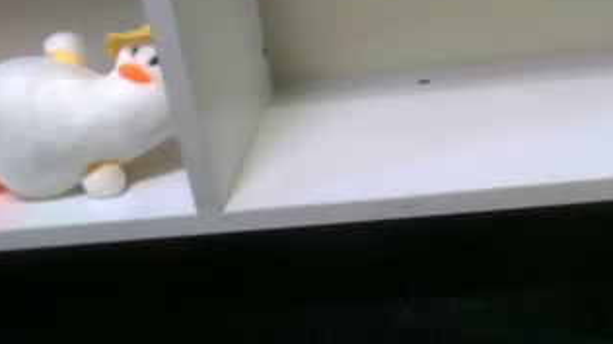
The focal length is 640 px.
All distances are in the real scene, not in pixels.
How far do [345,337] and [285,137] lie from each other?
0.124 meters

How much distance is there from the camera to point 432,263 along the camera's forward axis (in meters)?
0.402

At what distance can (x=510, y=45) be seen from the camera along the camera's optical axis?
1.463 feet

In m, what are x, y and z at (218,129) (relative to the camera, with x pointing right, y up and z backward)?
(-0.043, 0.021, -0.324)

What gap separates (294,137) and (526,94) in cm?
14.9

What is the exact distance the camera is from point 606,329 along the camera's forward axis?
12.74 inches

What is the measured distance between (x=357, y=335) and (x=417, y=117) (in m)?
0.135

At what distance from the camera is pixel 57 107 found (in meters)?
0.331

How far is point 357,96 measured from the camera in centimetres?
43.3

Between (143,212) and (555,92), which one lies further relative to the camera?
(555,92)

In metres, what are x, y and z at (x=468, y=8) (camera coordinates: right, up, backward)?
(0.113, 0.114, -0.438)

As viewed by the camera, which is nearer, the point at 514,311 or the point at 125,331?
the point at 514,311

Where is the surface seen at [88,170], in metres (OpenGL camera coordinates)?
(-0.114, 0.001, -0.347)

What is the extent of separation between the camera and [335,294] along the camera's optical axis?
1.280 ft

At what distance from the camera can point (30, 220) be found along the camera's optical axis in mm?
341

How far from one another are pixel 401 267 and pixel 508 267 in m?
0.067

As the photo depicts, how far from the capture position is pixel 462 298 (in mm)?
366

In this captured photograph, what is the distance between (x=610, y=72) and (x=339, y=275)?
22.3 centimetres

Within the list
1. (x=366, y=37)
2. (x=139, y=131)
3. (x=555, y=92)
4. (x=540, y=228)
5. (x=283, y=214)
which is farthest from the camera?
(x=366, y=37)

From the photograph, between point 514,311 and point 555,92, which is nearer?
point 514,311

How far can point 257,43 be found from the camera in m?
0.431

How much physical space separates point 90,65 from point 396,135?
180 mm

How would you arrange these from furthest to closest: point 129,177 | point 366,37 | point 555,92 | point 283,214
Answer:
point 366,37, point 555,92, point 129,177, point 283,214
